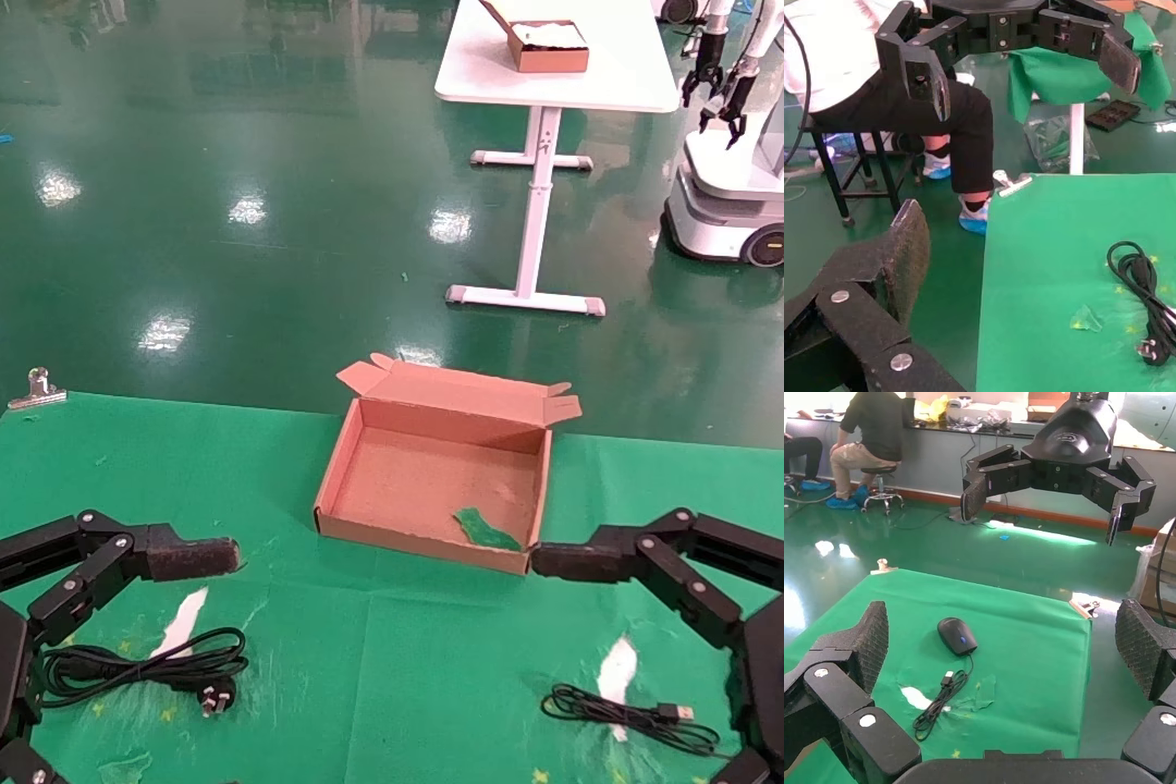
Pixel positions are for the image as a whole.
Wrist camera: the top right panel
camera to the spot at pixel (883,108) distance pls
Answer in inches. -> Roughly 63.2 in.
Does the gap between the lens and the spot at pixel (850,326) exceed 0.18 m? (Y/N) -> N.
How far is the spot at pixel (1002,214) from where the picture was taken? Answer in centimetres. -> Roughly 85.7 cm.
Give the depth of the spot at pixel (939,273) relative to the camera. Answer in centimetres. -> Roughly 188.5 cm.
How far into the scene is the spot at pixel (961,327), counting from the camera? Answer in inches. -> Roughly 65.4 in.
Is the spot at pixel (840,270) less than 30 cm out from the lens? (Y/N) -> Y.
